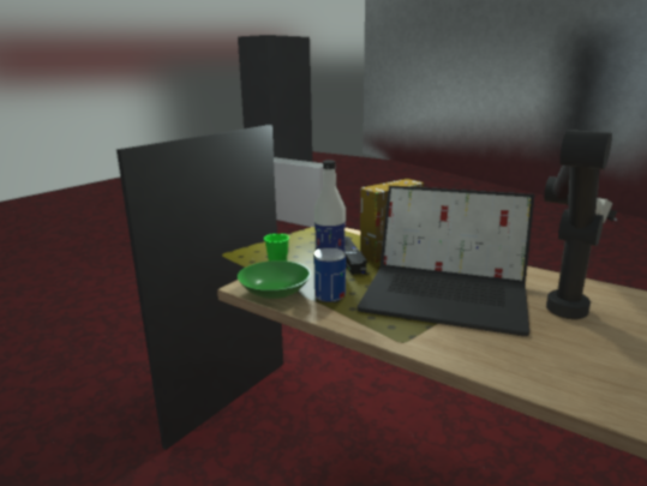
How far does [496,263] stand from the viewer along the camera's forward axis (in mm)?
1214

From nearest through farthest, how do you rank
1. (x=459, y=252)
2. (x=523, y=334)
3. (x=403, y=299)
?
(x=523, y=334)
(x=403, y=299)
(x=459, y=252)

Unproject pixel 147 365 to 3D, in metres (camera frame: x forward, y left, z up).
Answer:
(2.076, 0.745, -0.518)

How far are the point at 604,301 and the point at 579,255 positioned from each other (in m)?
0.192

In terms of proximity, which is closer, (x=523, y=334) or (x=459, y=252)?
(x=523, y=334)

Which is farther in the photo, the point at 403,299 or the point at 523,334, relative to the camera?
the point at 403,299

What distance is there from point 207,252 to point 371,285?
637mm

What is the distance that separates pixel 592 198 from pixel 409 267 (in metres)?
0.468

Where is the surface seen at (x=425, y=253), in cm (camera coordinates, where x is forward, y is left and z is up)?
(126.8, -26.3, -2.8)

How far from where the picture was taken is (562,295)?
1.063 metres

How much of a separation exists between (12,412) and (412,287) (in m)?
1.579

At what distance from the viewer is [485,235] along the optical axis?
122.3cm

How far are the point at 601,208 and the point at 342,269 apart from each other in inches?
28.85

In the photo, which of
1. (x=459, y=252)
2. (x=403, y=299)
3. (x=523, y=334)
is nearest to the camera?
(x=523, y=334)

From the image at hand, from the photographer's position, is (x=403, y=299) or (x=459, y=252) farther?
(x=459, y=252)

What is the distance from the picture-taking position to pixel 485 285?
1190 millimetres

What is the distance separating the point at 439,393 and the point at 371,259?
2.595ft

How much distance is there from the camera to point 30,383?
1.968 m

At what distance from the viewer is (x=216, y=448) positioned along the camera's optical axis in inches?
63.97

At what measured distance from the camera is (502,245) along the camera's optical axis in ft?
3.972

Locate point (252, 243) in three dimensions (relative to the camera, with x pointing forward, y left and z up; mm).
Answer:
(1765, 254, -1)

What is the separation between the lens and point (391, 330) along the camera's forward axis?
1.021 metres

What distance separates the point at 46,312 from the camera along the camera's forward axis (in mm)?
2533
